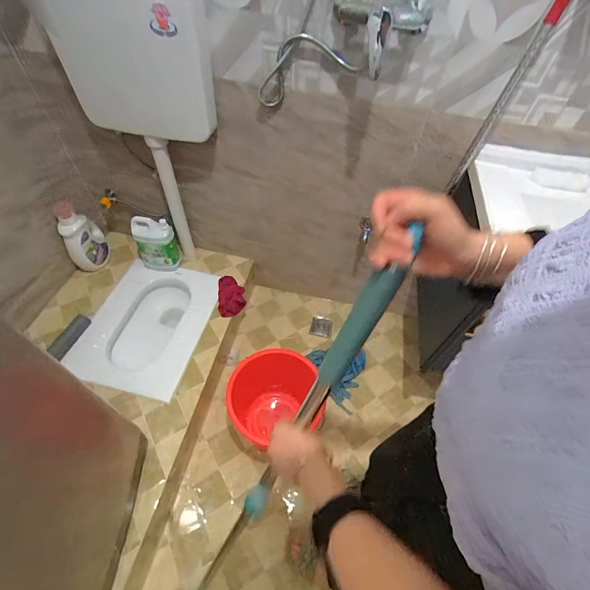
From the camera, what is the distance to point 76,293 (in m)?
1.25

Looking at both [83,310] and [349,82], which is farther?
[83,310]

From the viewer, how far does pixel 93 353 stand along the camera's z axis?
1.13 metres

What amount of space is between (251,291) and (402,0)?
1133 mm

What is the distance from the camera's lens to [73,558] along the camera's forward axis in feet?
2.63

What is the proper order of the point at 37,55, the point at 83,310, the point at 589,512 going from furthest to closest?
1. the point at 83,310
2. the point at 37,55
3. the point at 589,512

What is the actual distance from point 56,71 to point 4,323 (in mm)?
963

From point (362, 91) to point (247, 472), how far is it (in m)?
1.20

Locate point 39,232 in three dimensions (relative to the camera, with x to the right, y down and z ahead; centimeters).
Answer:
(-104.6, -25.5, 131.2)

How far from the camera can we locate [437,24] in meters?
0.69

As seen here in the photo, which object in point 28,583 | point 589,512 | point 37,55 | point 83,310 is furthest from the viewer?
point 83,310

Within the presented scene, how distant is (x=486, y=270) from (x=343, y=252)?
0.93 meters

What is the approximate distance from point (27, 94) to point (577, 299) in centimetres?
148.4

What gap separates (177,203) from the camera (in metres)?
1.19

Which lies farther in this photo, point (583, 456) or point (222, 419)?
point (222, 419)

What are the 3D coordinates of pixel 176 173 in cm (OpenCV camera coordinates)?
(-39.8, -40.8, 107.9)

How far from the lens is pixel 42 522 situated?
802mm

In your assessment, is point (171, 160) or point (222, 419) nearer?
point (171, 160)

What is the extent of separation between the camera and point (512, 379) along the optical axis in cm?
17.9

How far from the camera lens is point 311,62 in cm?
79.9

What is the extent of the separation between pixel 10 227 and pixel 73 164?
0.36 metres

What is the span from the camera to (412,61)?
0.76m

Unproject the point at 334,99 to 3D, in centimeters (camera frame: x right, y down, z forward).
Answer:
(10.6, -52.8, 86.8)
